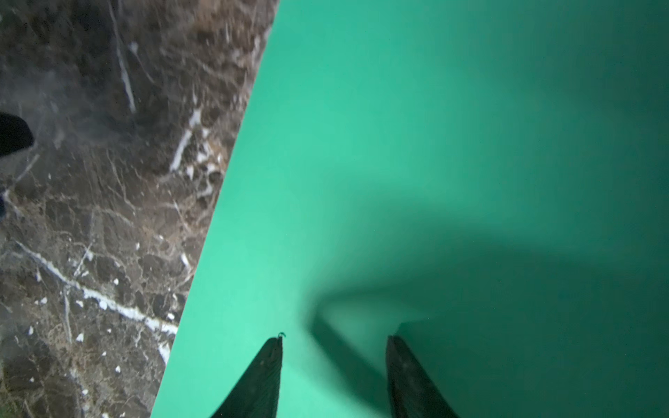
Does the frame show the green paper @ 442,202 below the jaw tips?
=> no
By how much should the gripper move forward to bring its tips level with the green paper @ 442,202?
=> about 2.0 cm
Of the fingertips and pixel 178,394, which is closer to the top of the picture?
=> the fingertips
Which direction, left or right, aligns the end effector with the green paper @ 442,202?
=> right
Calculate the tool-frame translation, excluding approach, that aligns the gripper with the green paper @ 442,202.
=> right 4.2 cm; up 5.1 cm
